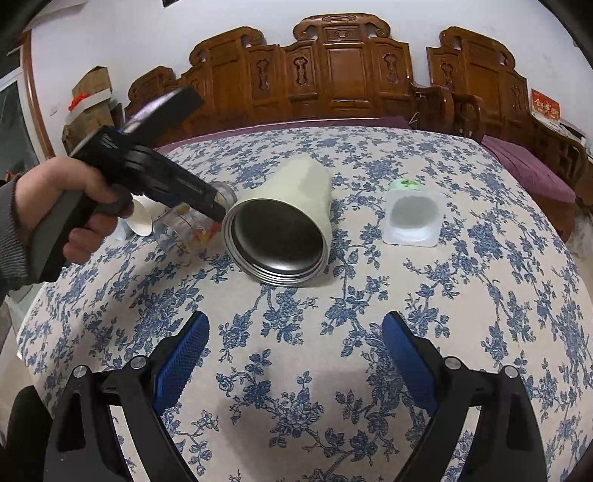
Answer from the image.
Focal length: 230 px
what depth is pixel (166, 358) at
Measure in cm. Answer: 7.2 centimeters.
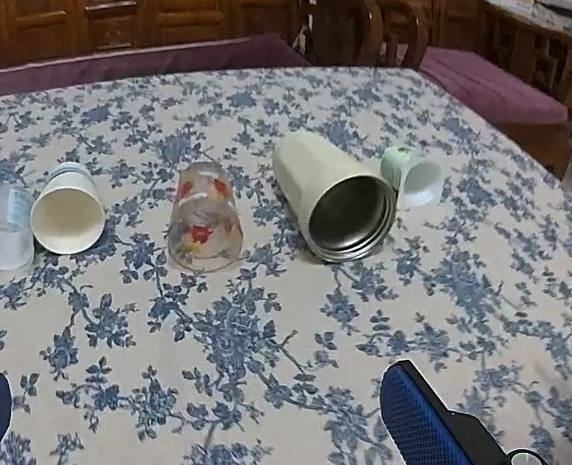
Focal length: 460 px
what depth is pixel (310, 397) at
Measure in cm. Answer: 31.8 centimeters.
